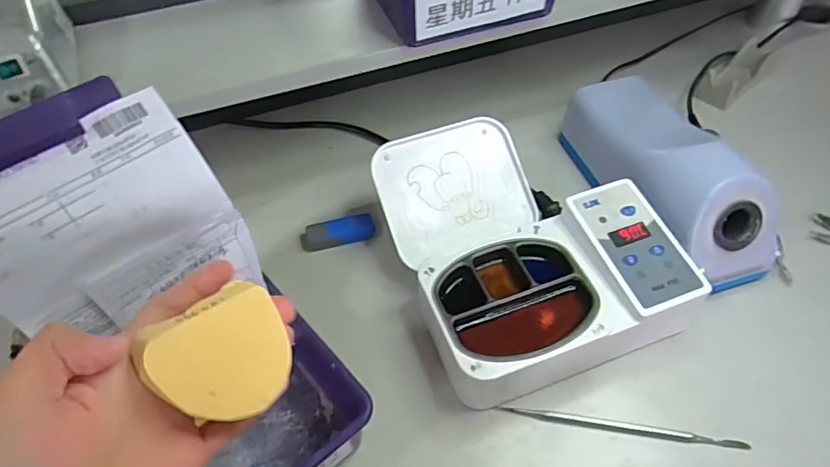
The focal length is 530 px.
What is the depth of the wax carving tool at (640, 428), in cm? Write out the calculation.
Opposite edges: (497, 408), (752, 447)
Physical span across the view ≈ 18.0 cm
Span in pixels = √((752 − 497)² + (447 − 408)²) = 258 px
Depth = focal length × physical span ÷ span in pixels = 530 × 18.0 ÷ 258 = 37.0 cm
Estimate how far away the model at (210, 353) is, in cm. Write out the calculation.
Opposite edges: (141, 381), (277, 307)
Physical span across the view ≈ 7.9 cm
Span in pixels = √((277 − 141)² + (381 − 307)²) = 155 px
Depth = focal length × physical span ÷ span in pixels = 530 × 7.9 ÷ 155 = 27.0 cm
